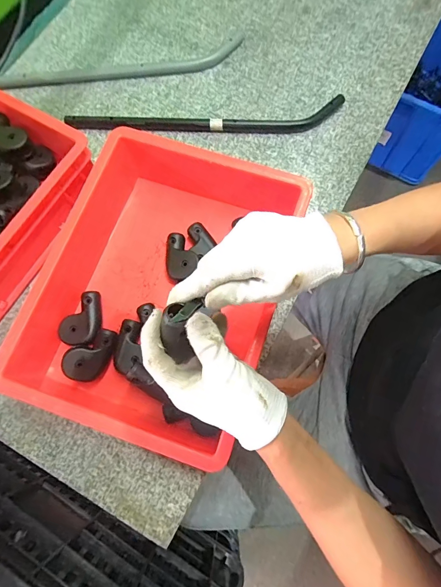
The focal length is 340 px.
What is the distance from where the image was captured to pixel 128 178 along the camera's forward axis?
472mm

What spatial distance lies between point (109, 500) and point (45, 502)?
7.7 centimetres

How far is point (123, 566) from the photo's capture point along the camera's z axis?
1.211 feet

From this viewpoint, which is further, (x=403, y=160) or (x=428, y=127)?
(x=403, y=160)

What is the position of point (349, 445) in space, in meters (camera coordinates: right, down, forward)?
(0.173, 0.204, 0.446)

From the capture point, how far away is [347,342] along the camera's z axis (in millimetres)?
527

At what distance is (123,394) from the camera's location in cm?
43.6

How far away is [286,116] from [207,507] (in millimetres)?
599

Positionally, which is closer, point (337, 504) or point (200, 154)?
point (337, 504)

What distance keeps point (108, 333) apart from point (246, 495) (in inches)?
11.67

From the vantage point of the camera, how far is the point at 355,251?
0.905 feet

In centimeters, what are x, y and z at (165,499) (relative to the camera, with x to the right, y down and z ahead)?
(-6.4, 24.2, 39.7)

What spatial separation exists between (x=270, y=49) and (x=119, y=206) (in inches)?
14.84

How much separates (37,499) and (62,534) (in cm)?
6.1

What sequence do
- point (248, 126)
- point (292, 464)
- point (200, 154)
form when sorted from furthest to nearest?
point (248, 126) → point (200, 154) → point (292, 464)

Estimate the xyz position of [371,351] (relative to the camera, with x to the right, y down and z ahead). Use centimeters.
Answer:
(20.0, 7.7, 44.2)

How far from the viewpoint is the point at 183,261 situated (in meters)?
0.446

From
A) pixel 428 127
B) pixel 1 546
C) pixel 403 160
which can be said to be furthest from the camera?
pixel 403 160

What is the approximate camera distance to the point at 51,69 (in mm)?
584

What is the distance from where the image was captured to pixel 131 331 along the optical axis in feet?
1.403

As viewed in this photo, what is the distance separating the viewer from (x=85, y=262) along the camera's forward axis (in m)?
0.464

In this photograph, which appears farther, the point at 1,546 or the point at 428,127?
the point at 428,127

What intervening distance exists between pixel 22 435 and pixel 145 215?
1.064ft
